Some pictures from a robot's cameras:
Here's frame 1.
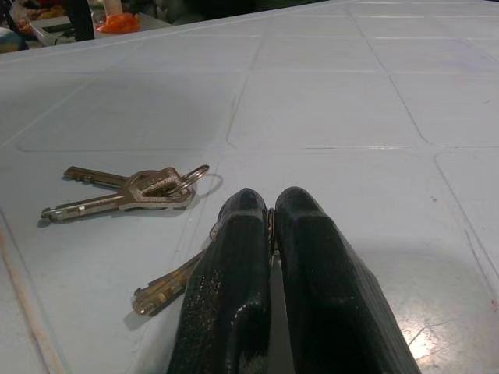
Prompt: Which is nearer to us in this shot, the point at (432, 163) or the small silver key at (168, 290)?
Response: The small silver key at (168, 290)

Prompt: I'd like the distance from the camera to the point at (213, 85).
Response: Approximately 22.9 centimeters

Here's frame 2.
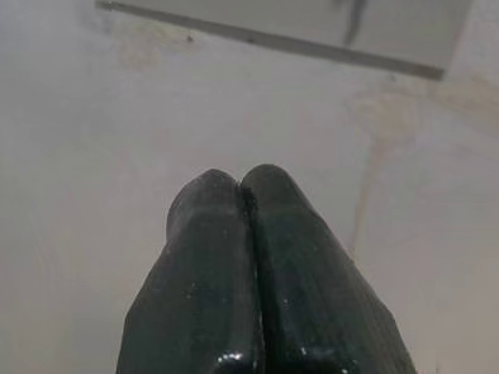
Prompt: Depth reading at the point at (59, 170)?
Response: Approximately 53.6 centimeters

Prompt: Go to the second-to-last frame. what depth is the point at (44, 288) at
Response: Approximately 10.2 centimeters

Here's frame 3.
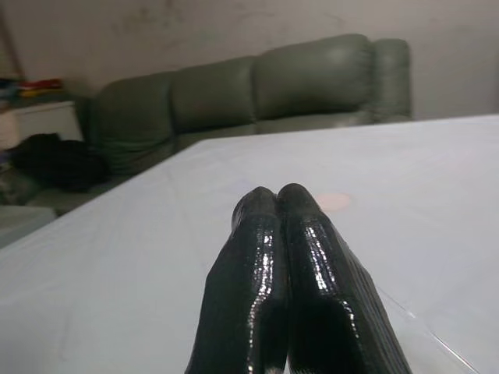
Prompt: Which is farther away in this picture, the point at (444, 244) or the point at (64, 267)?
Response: The point at (64, 267)

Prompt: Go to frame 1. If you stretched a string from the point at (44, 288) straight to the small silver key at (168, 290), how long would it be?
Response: Approximately 4.1 centimeters

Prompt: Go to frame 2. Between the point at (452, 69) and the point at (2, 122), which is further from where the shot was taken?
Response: The point at (2, 122)

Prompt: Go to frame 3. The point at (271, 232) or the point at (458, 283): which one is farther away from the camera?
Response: The point at (458, 283)

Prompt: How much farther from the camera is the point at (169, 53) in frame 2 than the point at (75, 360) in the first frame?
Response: 36.8 centimeters

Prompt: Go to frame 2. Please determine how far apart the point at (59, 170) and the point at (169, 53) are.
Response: Approximately 18.7 centimeters

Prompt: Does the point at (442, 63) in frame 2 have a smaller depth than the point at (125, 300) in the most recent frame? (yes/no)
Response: No

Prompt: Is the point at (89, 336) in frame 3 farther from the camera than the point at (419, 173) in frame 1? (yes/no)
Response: Yes

